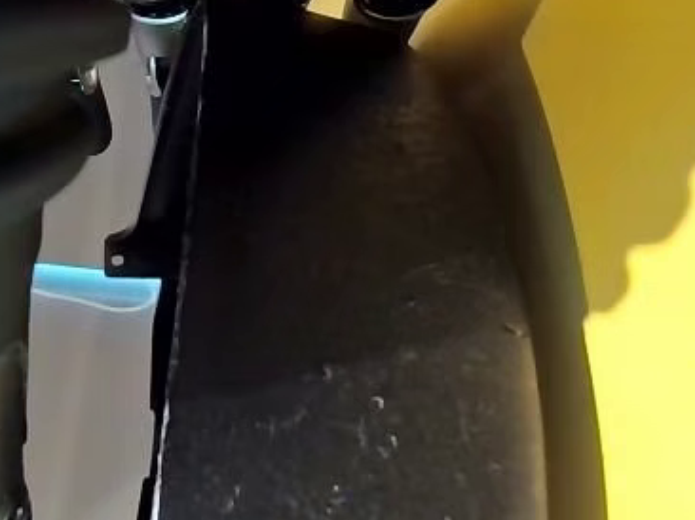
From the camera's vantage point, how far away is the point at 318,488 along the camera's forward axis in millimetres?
68

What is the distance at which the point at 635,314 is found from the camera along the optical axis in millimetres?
93

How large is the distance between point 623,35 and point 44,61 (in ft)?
0.274

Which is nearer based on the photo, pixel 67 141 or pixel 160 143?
pixel 67 141

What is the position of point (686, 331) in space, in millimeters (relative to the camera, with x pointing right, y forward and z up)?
(43, 88, -9)

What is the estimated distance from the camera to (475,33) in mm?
123

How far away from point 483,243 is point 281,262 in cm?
3.0

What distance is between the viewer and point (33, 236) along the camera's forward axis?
0.195 feet

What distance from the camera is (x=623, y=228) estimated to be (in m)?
0.096

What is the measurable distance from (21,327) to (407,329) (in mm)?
48

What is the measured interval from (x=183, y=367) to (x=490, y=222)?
0.049 meters

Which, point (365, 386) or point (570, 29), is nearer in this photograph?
point (365, 386)

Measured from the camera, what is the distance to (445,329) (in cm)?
8.2

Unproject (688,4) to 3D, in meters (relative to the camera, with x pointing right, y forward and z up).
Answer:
(0.045, 0.090, 0.034)

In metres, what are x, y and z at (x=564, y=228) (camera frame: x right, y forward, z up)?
(0.033, 0.103, 0.005)

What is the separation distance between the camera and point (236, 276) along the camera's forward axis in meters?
0.075

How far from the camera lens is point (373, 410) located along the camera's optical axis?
7.4 cm

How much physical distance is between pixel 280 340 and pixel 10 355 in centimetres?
3.3

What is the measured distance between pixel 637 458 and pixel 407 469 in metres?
0.037

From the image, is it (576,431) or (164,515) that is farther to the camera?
(576,431)

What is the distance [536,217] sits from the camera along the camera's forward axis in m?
0.104
